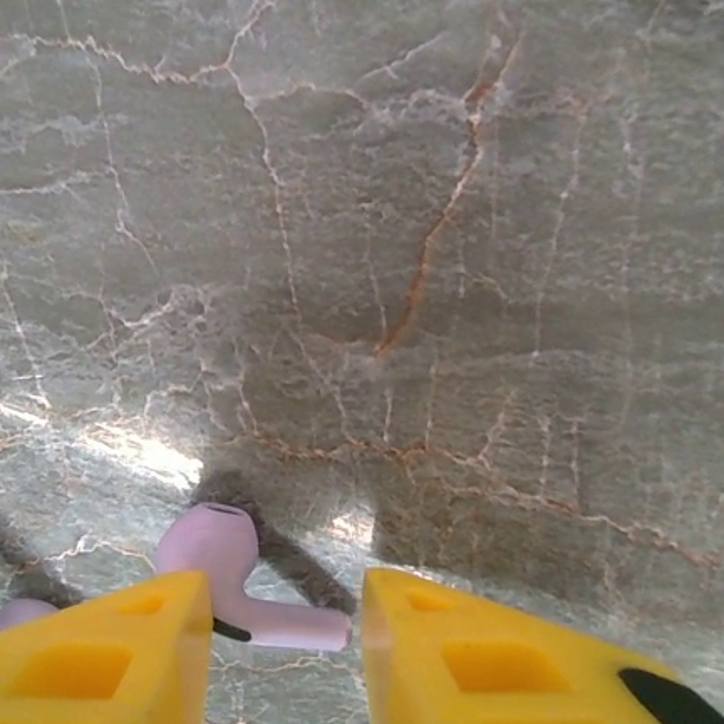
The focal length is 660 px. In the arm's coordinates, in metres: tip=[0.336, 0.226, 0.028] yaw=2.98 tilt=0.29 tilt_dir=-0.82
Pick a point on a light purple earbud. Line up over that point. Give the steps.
Light purple earbud: at (220, 550)
Spot straight below the gripper: (303, 553)
Gap right in the image ≈ -0.012 m
Gap up in the image ≈ 0.004 m
Image right, in the arm's axes = (cos(yaw), sin(yaw)) = (cos(2.98), sin(2.98)) = (-0.987, 0.161)
Image up, in the arm's axes = (-sin(yaw), cos(yaw)) = (-0.161, -0.987)
Move = gap right · image right + gap up · image up = -0.012 · (-0.987, 0.161) + 0.004 · (-0.161, -0.987) = (0.011, -0.006) m
Goal = tip + move = (0.336, 0.226) + (0.011, -0.006) = (0.347, 0.220) m
Length of the move = √(0.011² + (-0.006)²) = 0.013 m
Lined up before the move (within 0.02 m)? 0.013 < 0.02, so yes
